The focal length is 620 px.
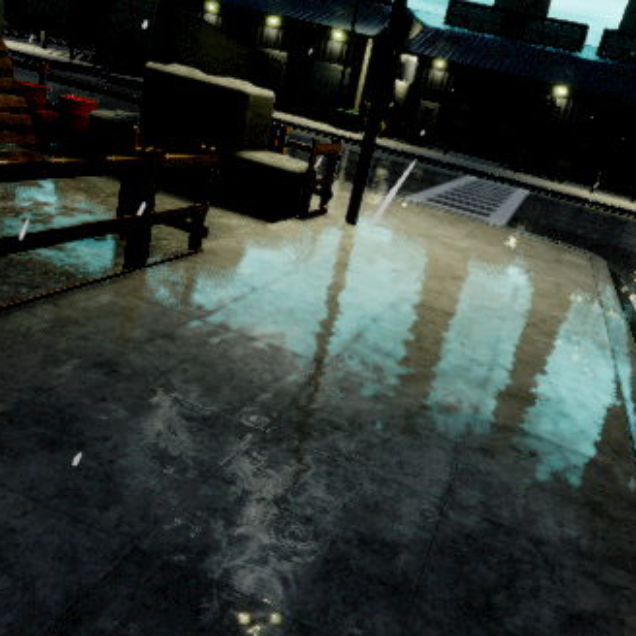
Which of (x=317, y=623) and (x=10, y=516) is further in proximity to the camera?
(x=10, y=516)

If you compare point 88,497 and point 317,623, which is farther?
point 88,497

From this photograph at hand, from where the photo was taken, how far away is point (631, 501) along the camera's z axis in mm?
4080

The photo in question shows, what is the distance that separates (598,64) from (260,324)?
1776 inches

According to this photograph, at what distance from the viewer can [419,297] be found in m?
7.50

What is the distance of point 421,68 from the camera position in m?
47.1

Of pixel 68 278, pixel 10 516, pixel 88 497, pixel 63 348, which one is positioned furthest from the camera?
pixel 68 278

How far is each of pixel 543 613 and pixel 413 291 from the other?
5.03 meters

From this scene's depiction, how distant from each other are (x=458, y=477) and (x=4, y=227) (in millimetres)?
5865

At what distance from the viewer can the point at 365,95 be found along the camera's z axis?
43.4 metres

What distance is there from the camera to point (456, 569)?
3158 mm

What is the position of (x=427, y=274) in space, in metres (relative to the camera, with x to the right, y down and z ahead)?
(1.56, -0.62, 8.63)

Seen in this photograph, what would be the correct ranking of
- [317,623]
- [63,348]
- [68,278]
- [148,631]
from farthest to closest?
[68,278]
[63,348]
[317,623]
[148,631]

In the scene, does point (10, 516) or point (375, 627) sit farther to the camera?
point (10, 516)

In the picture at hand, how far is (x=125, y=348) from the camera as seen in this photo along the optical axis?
15.5ft

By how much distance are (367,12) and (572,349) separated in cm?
3853

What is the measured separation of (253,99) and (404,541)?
8.24 metres

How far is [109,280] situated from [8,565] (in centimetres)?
361

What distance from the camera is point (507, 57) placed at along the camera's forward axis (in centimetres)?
4188

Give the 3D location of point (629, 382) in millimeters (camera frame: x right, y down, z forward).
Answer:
(3178, 659, 6126)

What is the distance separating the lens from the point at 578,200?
27.4m

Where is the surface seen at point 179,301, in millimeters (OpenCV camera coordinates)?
(-1261, -157, 5817)

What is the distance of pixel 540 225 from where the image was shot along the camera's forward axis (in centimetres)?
1765
